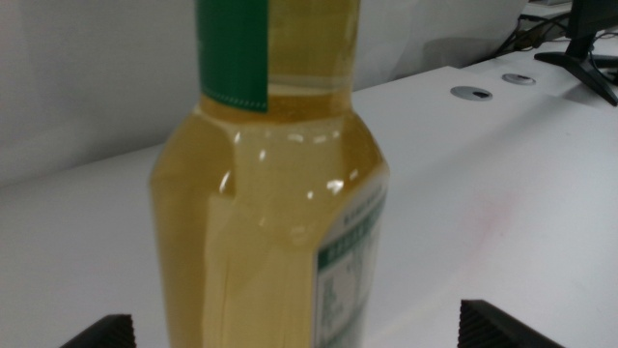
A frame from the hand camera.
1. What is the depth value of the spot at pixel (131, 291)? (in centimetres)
23.6 cm
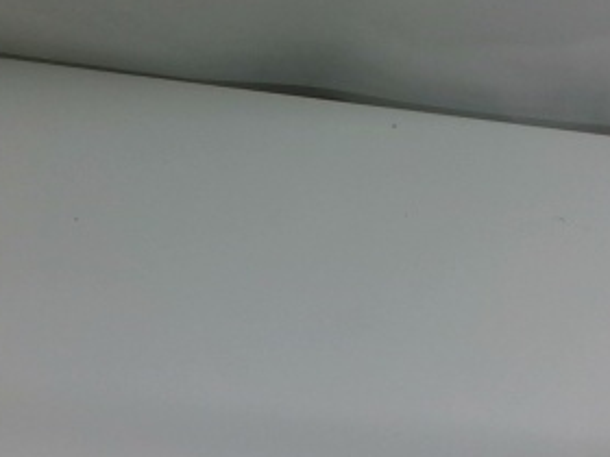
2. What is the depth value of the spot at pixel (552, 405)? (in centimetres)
39.8 cm
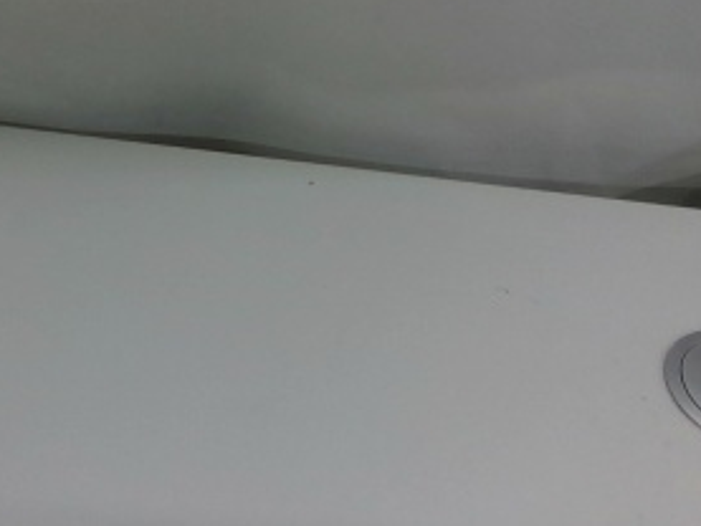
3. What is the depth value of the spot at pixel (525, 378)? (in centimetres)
44.8 cm
